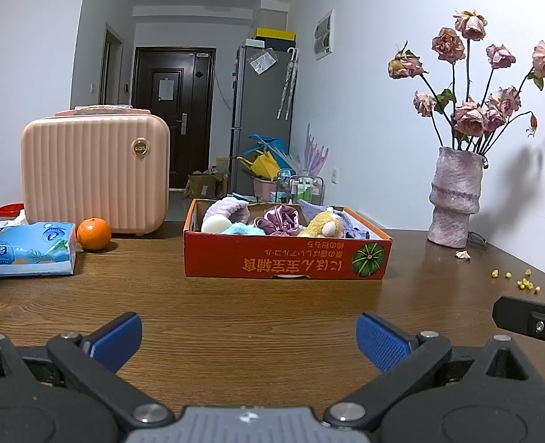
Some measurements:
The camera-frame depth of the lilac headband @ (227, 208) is 630 mm.
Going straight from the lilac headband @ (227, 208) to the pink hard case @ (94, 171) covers 263 mm.
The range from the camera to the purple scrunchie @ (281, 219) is 548 mm.
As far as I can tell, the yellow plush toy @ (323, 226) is 518 mm from the camera.
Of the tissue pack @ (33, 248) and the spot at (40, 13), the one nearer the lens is the tissue pack @ (33, 248).
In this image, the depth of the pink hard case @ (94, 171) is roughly 558 mm.
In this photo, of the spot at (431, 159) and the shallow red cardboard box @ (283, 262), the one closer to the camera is the shallow red cardboard box @ (283, 262).
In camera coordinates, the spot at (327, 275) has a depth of 518 mm.
